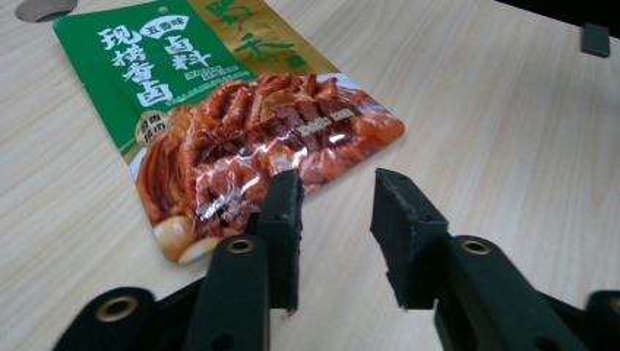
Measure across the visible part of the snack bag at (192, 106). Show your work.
Actual size: about 15.6 cm
Edge pixels: (116, 143), (312, 48)
Size in the image = sqrt((312 - 116)^2 + (143 - 48)^2) = 218 px
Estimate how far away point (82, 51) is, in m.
0.231
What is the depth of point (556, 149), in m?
0.211
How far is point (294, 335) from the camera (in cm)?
14.6
